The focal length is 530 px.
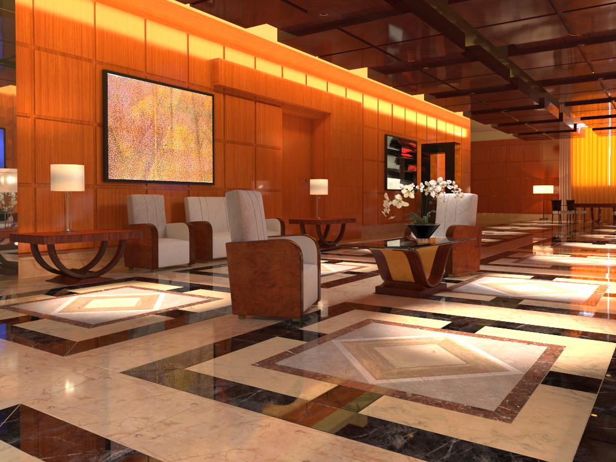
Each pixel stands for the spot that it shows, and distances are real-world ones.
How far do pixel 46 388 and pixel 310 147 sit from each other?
9453mm

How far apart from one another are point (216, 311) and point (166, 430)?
2.21m

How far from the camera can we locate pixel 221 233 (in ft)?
25.9

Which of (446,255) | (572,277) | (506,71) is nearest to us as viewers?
(446,255)

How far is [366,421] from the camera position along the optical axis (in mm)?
2125

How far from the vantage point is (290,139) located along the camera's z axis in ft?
36.0

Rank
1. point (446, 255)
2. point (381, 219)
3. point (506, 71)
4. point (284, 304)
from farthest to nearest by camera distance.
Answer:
point (381, 219) → point (506, 71) → point (446, 255) → point (284, 304)

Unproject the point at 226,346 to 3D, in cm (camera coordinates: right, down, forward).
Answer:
(-49, 83, 322)

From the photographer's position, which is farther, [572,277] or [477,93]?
[477,93]

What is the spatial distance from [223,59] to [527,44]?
4.89 metres

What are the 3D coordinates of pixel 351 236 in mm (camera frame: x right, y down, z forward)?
(973, 598, 12055)

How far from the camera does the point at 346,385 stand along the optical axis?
2.54 m

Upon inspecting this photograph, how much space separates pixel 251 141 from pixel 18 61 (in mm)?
4082

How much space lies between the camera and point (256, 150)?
9.51 metres

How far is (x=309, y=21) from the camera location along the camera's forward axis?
743 centimetres

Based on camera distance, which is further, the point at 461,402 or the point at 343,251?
the point at 343,251

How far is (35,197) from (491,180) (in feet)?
74.8

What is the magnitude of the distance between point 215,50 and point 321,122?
3.41 metres

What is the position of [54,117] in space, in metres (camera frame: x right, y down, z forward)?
(-3.05, -1.11, 6.41)

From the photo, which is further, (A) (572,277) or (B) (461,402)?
(A) (572,277)

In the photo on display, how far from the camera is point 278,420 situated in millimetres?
2145

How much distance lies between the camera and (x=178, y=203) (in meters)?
8.02

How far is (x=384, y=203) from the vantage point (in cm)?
539
